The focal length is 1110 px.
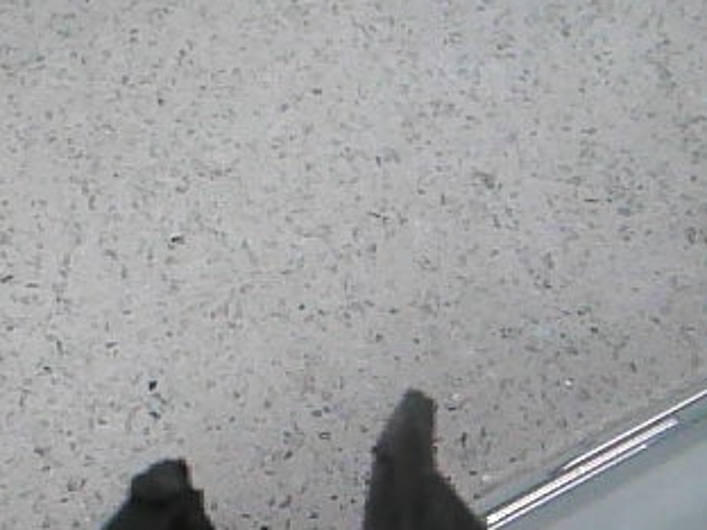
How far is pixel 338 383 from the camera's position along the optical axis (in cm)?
29.3

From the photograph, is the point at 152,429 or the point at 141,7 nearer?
the point at 152,429

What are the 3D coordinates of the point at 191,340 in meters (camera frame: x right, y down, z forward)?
(-0.043, 0.020, 0.295)

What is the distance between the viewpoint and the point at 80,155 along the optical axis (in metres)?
0.31

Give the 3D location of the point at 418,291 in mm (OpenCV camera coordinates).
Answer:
(18, 7, 305)

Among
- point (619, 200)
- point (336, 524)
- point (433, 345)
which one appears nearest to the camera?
point (336, 524)

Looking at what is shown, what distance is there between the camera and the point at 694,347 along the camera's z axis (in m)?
0.30

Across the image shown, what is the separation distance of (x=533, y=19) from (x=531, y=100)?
1.11 inches

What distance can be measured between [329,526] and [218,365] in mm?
51

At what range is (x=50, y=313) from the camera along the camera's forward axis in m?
0.29

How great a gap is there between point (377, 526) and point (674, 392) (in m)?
0.20

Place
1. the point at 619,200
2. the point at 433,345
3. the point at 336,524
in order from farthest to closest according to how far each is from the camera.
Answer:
the point at 619,200 → the point at 433,345 → the point at 336,524

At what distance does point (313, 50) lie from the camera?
1.088 feet

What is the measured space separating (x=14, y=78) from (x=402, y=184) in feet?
0.38

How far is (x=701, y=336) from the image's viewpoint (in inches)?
12.06

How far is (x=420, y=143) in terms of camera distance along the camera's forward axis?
32.2 cm

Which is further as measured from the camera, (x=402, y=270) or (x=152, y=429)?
(x=402, y=270)

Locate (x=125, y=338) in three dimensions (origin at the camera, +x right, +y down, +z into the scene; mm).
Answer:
(-61, 20, 294)

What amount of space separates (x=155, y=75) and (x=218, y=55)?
20mm

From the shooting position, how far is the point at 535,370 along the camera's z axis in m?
0.30

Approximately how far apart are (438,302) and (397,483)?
190mm

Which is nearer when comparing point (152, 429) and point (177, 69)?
point (152, 429)

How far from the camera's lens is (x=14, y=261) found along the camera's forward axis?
11.79 inches
